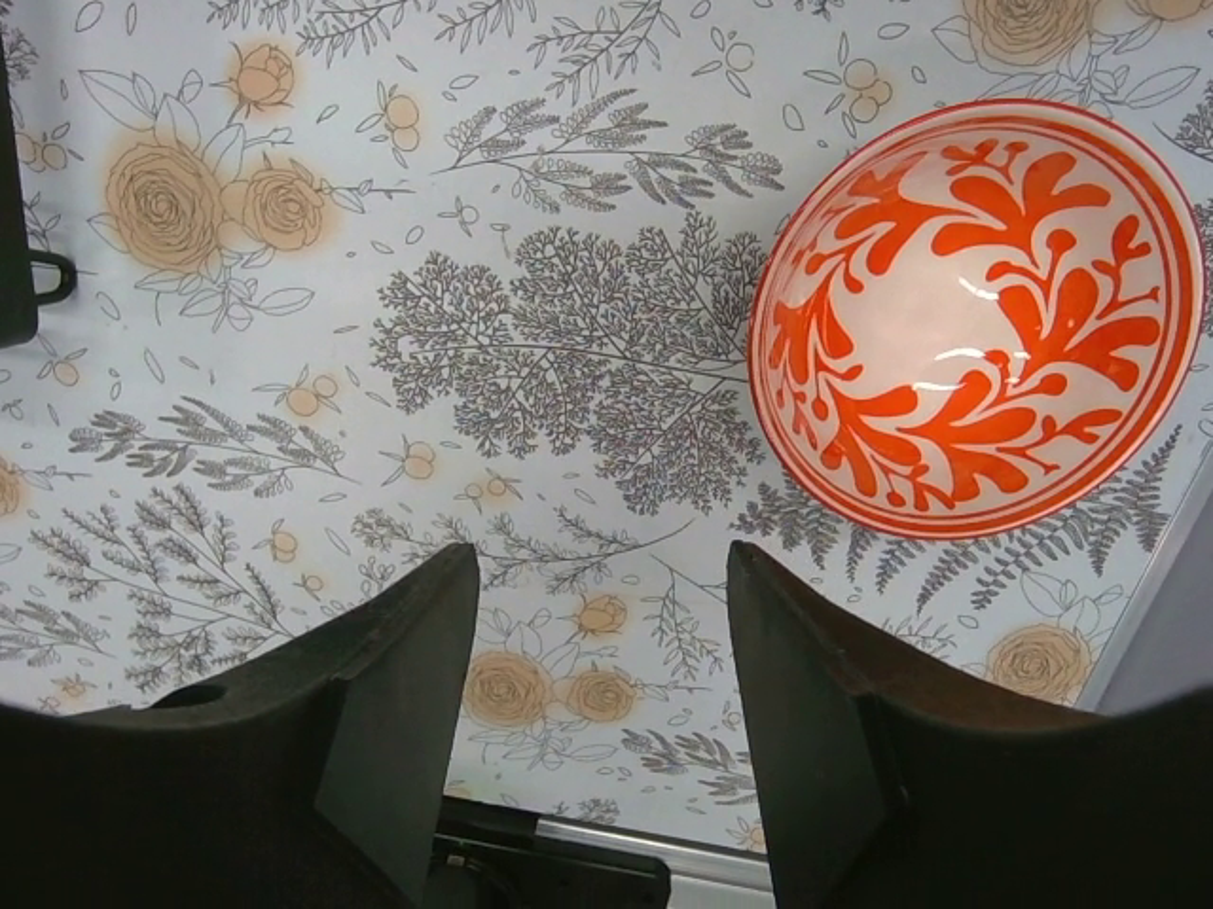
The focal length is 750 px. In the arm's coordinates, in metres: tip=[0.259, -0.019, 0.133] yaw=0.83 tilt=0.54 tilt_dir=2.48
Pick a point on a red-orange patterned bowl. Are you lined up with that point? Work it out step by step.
Red-orange patterned bowl: at (975, 322)
Spot straight below the gripper: (622, 402)
Gap right in the image: about 0.110 m
Gap up in the image: about 0.032 m
Image right, in the arm's axes = (cos(yaw), sin(yaw)) = (cos(0.83), sin(0.83)) = (0.675, 0.738)
Image up, in the arm's axes = (-sin(yaw), cos(yaw)) = (-0.738, 0.675)
Move = gap right * image right + gap up * image up = 0.110 * (0.675, 0.738) + 0.032 * (-0.738, 0.675) = (0.051, 0.103) m
Target = tip + move = (0.259, -0.019) + (0.051, 0.103) = (0.310, 0.084) m
Length of the move = sqrt(0.051^2 + 0.103^2) = 0.115 m
Lined up (within 0.02 m)? 0.115 >= 0.02, so no
